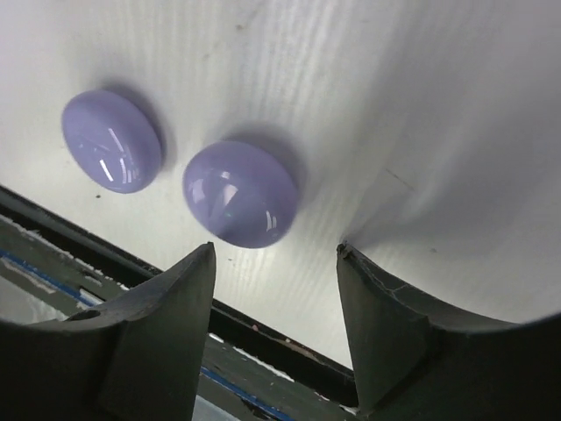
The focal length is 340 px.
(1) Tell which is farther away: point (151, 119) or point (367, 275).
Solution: Point (151, 119).
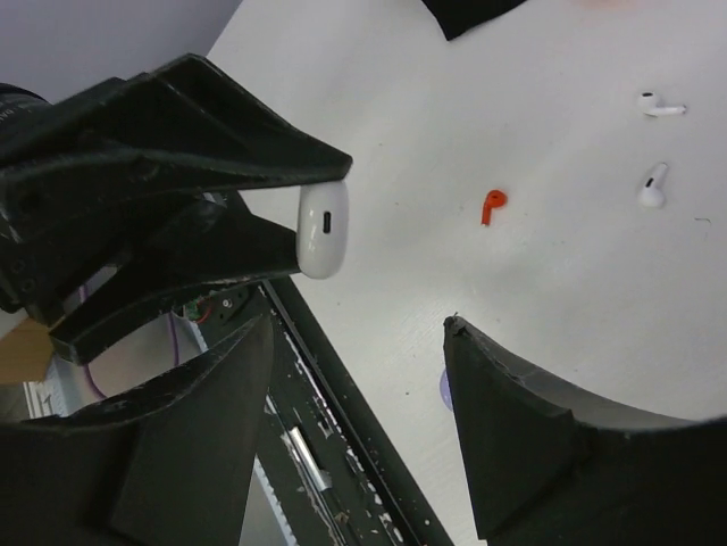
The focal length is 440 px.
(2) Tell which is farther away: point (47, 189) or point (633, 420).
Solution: Point (47, 189).
